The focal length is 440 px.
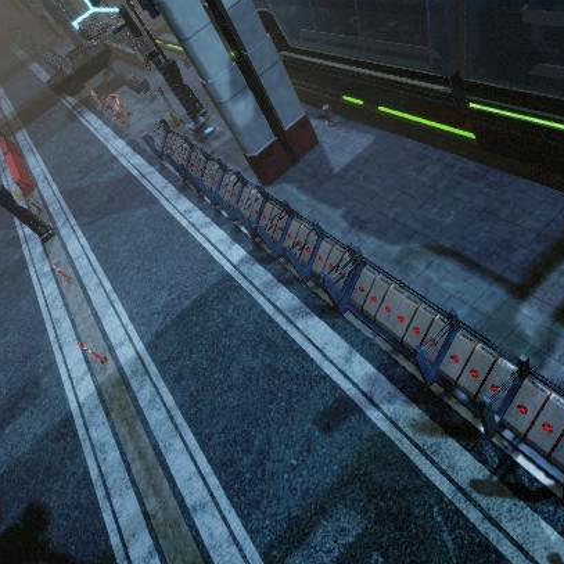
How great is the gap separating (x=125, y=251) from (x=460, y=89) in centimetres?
1080

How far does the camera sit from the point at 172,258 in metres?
13.1

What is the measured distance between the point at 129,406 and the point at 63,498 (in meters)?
2.11

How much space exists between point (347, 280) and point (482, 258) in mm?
2772

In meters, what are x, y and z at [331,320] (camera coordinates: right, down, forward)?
(1.06, 0.78, 9.62)

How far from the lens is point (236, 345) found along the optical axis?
10318 mm

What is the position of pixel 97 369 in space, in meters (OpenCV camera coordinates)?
(-4.71, 2.16, 11.72)

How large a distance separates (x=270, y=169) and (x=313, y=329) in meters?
5.40

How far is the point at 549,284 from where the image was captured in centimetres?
811

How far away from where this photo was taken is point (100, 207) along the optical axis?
16738 mm

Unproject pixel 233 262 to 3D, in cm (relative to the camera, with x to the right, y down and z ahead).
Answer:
(-130, -57, 1193)

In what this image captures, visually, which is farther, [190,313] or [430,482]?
[190,313]

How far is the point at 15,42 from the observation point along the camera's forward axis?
155 feet

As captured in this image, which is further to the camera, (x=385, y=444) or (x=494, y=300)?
(x=494, y=300)

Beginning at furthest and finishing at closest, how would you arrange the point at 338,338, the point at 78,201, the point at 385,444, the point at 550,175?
the point at 78,201 → the point at 550,175 → the point at 338,338 → the point at 385,444

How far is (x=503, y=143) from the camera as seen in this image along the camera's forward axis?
963cm

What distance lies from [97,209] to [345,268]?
1132 cm

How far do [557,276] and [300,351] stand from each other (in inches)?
202

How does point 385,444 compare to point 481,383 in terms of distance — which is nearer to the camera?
point 481,383

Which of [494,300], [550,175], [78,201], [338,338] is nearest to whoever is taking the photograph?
[494,300]

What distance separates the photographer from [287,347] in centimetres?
972

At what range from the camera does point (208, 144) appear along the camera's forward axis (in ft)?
53.1

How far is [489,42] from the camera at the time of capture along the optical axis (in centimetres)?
867
